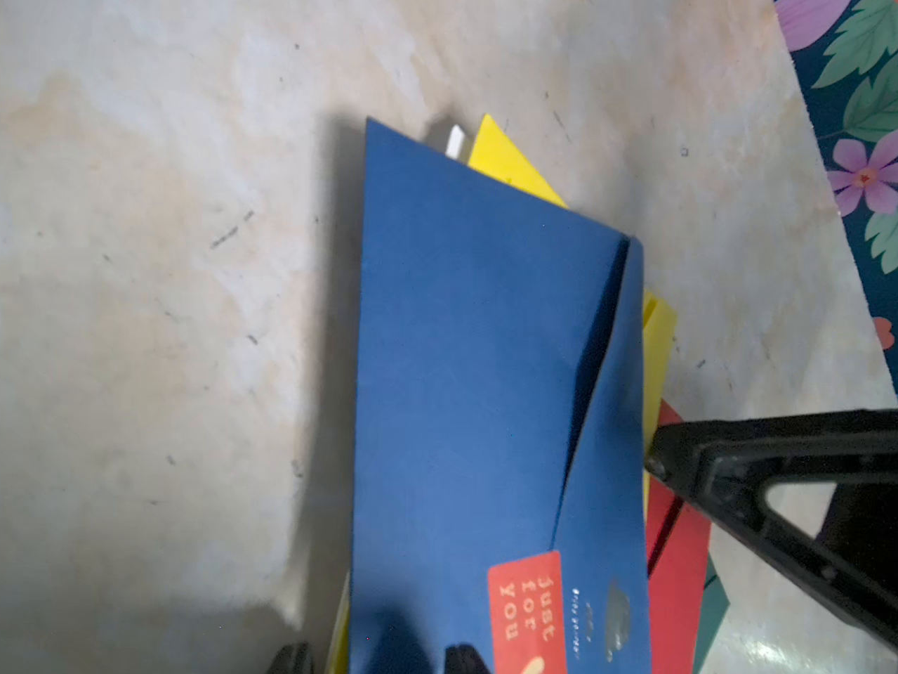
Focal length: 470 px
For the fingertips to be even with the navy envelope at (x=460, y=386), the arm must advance 3 centimeters.
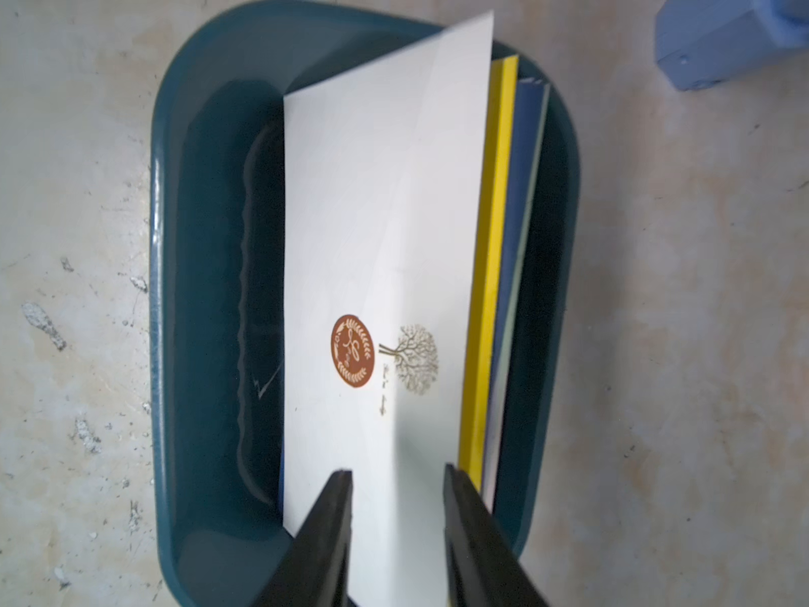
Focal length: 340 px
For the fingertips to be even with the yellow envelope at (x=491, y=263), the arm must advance 3 centimeters.
